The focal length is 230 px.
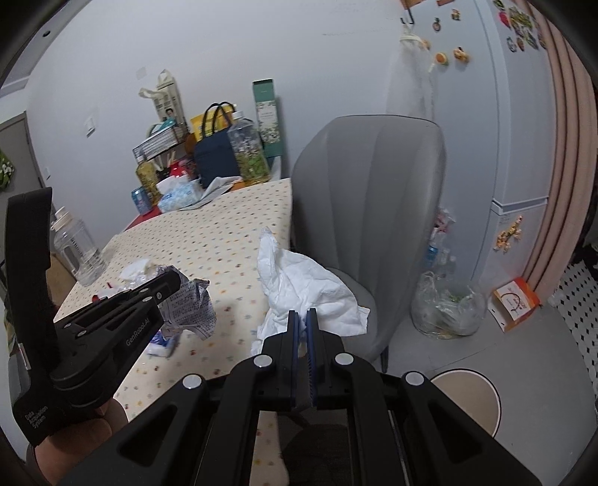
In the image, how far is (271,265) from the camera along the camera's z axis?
0.463ft

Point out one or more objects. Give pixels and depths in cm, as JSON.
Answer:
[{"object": "crumpled white tissue", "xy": [299, 288], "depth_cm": 13.2}, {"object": "round stool", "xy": [467, 396], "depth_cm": 38.9}]

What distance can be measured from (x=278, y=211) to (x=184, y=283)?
1.031 feet

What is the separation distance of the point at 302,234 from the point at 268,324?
0.61m

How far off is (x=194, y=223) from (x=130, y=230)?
378 millimetres

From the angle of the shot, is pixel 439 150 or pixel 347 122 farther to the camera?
pixel 347 122

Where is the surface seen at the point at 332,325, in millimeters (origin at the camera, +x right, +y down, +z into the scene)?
(19, 39, 126)

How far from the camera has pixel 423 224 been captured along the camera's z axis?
0.33 metres

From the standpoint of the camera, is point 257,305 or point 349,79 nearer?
point 257,305

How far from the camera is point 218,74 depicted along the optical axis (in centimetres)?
74.4

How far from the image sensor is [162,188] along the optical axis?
0.63 m

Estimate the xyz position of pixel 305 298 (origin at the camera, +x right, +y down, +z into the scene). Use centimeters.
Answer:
(0.4, 2.4, 12.7)

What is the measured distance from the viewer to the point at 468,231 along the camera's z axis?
80.4 cm

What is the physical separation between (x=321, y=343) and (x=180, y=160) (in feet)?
3.47

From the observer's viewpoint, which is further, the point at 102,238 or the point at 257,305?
the point at 102,238

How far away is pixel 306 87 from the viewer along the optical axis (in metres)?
0.81

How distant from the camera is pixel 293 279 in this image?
0.14 meters

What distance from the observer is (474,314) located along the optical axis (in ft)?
2.21
